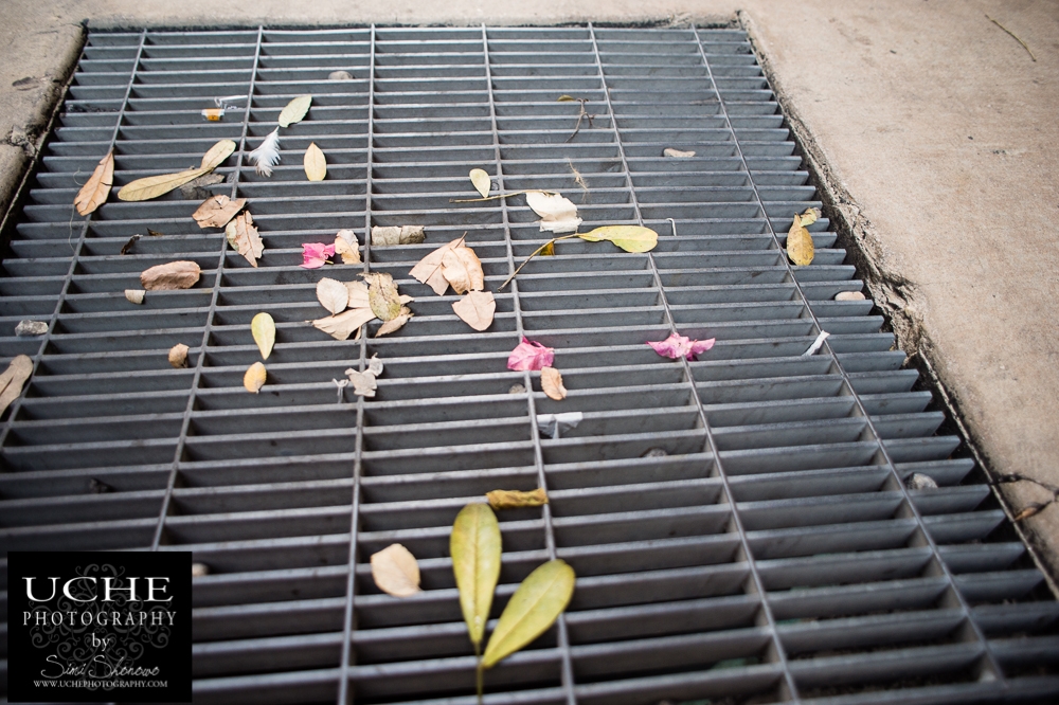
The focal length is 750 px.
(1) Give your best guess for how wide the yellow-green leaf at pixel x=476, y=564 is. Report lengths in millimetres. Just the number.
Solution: 25
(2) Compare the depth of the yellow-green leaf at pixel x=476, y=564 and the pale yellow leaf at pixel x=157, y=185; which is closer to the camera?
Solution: yellow-green leaf
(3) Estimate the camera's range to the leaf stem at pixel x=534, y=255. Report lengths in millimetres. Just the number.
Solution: 528
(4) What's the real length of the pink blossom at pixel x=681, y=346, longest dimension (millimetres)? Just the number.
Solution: 42
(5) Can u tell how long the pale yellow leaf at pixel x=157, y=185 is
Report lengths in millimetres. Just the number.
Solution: 70
